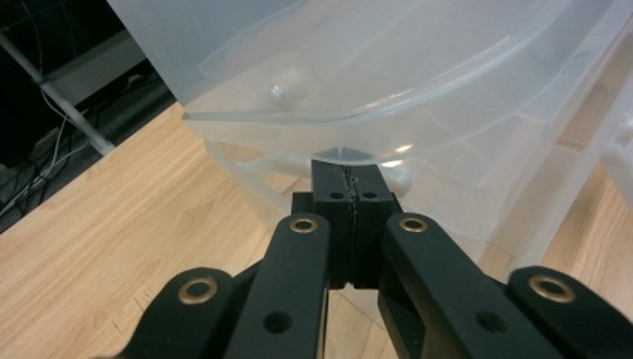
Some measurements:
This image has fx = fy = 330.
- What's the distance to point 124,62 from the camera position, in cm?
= 146.3
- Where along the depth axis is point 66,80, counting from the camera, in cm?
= 129.8
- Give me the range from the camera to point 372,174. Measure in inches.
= 4.0
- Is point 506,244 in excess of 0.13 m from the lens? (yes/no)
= Yes.
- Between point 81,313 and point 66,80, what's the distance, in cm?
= 142.3
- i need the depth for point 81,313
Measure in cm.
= 25.6
